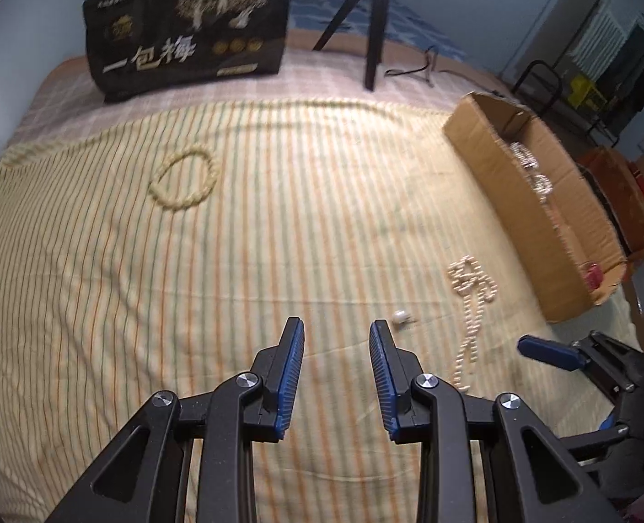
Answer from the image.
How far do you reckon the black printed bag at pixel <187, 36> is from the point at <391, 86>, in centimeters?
27 centimeters
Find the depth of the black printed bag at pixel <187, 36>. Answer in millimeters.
206 millimeters
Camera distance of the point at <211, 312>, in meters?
0.16 meters
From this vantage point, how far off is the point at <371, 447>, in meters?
0.14 meters
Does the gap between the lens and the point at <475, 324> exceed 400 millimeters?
Nope
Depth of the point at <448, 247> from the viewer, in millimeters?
217 millimeters
